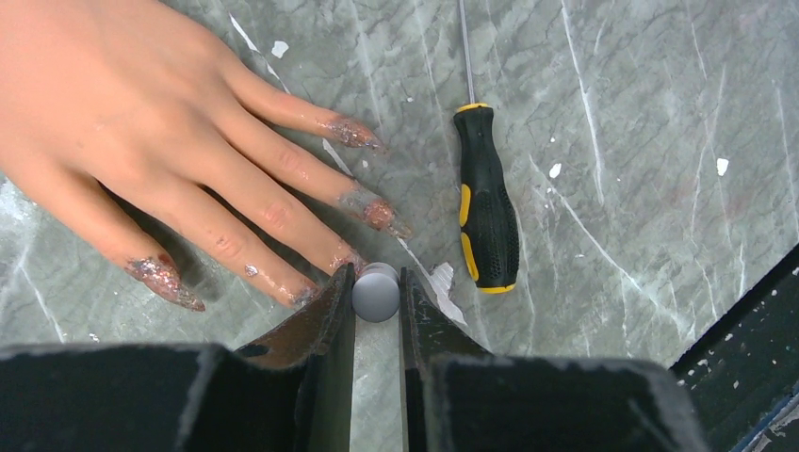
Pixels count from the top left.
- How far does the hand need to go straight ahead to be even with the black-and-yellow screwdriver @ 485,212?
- 3.6 cm
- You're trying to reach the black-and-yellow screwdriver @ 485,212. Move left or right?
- right
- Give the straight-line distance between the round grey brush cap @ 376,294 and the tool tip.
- 2.5 cm
